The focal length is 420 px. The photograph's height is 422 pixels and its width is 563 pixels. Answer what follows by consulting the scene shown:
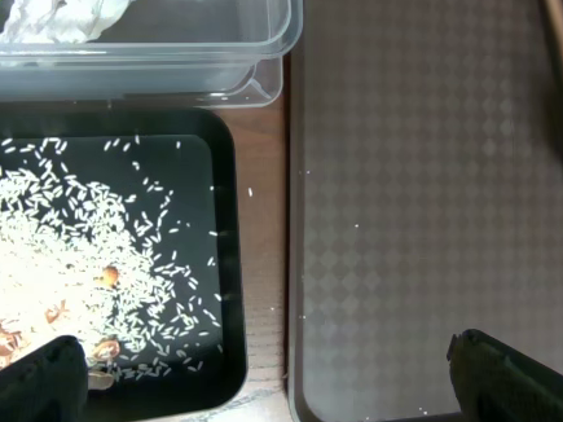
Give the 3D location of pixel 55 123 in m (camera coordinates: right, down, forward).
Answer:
(-0.148, -0.057, 0.266)

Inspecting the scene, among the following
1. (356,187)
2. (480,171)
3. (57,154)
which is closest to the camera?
(57,154)

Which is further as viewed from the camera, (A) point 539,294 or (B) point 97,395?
(A) point 539,294

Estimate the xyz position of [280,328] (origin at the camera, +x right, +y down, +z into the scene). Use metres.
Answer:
(-0.001, 0.086, 0.309)

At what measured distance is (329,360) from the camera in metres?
0.32

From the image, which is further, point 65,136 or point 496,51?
point 496,51

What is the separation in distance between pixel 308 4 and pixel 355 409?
30.9cm

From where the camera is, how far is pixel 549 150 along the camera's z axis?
37.1 centimetres

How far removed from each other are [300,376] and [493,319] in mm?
171

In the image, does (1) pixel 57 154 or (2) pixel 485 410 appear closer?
(2) pixel 485 410

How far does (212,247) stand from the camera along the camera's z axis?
0.30m

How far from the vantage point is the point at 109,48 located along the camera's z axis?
185 mm

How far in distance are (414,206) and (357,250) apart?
6.0 cm

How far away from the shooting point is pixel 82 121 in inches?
10.61

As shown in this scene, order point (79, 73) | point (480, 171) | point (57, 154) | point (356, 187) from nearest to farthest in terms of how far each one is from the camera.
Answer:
point (79, 73) < point (57, 154) < point (356, 187) < point (480, 171)

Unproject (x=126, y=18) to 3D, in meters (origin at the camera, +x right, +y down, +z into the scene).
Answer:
(-0.106, -0.132, 0.281)

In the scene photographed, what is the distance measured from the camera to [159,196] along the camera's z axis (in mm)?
286

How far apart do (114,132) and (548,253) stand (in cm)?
36.6

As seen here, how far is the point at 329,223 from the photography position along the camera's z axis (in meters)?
0.32

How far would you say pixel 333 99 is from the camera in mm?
320

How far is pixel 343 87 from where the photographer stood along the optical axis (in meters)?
0.32

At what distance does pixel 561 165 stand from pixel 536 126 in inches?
1.64

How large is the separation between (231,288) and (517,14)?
0.33 m
